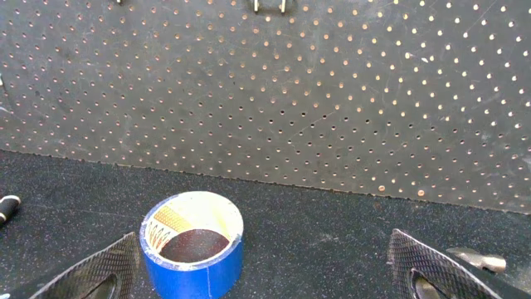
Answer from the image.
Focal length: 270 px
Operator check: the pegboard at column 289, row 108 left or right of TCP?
Right.
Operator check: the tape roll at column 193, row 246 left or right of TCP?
Left.
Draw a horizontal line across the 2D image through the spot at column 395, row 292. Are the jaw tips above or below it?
Above.
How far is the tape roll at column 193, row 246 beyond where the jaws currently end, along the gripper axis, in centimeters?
12.6 cm.
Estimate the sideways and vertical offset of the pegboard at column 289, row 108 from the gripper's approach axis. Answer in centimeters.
Right 2.7 cm, then down 3.6 cm.
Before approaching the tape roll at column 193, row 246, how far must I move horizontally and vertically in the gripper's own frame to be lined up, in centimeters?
Left 7.5 cm, then down 14.5 cm.
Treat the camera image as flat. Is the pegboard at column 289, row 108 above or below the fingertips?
Above.
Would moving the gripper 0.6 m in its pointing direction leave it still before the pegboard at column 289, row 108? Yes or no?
No.
